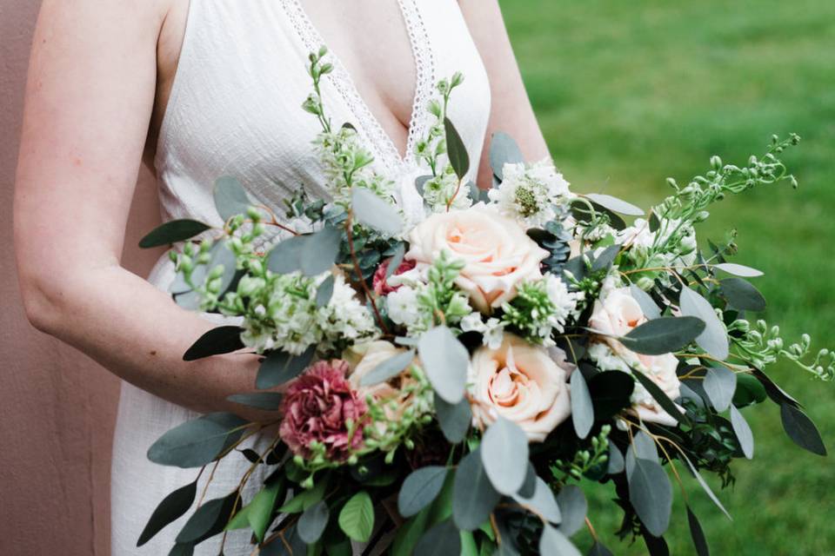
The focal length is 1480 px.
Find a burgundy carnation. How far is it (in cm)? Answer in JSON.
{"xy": [322, 411], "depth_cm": 94.2}
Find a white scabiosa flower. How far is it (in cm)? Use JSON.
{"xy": [530, 192], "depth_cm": 101.8}
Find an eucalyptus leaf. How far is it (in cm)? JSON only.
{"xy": [197, 440], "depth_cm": 99.5}
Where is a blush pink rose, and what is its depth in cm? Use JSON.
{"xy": [479, 252], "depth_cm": 98.0}
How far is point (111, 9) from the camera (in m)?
1.077
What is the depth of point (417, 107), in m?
1.238
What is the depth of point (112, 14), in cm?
107.7
